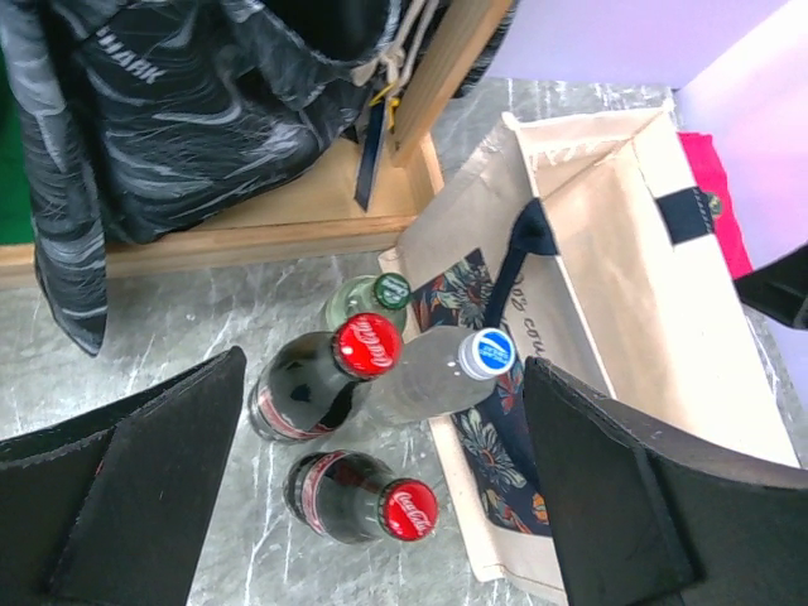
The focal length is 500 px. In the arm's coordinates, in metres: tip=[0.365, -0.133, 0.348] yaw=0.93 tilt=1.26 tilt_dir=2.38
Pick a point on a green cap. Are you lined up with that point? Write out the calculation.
Green cap: at (392, 287)
Where the gripper would land if lowered vertically: (297, 424)
Error right in the picture ≈ 0.056 m
Error up in the picture ≈ 0.097 m
Picture right, in the arm's axes = (cos(yaw), sin(yaw)) = (cos(0.93), sin(0.93)) = (0.598, 0.802)
Picture up, in the arm's axes = (-sin(yaw), cos(yaw)) = (-0.802, 0.598)
Move = error right * picture right + error up * picture up = 0.056 * (0.598, 0.802) + 0.097 * (-0.802, 0.598) = (-0.044, 0.103) m
New position = tip + move = (0.365, -0.133) + (-0.044, 0.103) = (0.321, -0.030) m
Length of the move = sqrt((-0.044)^2 + 0.103^2) = 0.112 m
Lined up (within 0.02 m)? 0.112 >= 0.02, so no
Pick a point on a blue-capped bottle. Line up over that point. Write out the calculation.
Blue-capped bottle: at (447, 371)
Where the gripper would land if lowered vertically: (297, 424)
Error right in the picture ≈ 0.094 m
Error up in the picture ≈ 0.039 m
Picture right, in the arm's axes = (cos(yaw), sin(yaw)) = (cos(0.93), sin(0.93)) = (0.598, 0.802)
Picture up, in the arm's axes = (-sin(yaw), cos(yaw)) = (-0.802, 0.598)
Move = error right * picture right + error up * picture up = 0.094 * (0.598, 0.802) + 0.039 * (-0.802, 0.598) = (0.025, 0.099) m
New position = tip + move = (0.365, -0.133) + (0.025, 0.099) = (0.390, -0.034) m
Length of the move = sqrt(0.025^2 + 0.099^2) = 0.102 m
Lined up to begin with (within 0.02 m)? 0.102 >= 0.02, so no
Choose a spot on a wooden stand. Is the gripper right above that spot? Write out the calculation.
Wooden stand: at (321, 201)
Where the gripper would land if lowered vertically: (297, 424)
Error right in the picture ≈ 0.029 m
Error up in the picture ≈ 0.251 m
Picture right, in the arm's axes = (cos(yaw), sin(yaw)) = (cos(0.93), sin(0.93)) = (0.598, 0.802)
Picture up, in the arm's axes = (-sin(yaw), cos(yaw)) = (-0.802, 0.598)
Move = error right * picture right + error up * picture up = 0.029 * (0.598, 0.802) + 0.251 * (-0.802, 0.598) = (-0.184, 0.173) m
New position = tip + move = (0.365, -0.133) + (-0.184, 0.173) = (0.181, 0.040) m
Length of the move = sqrt((-0.184)^2 + 0.173^2) = 0.253 m
Lined up (within 0.02 m)? 0.253 >= 0.02, so no
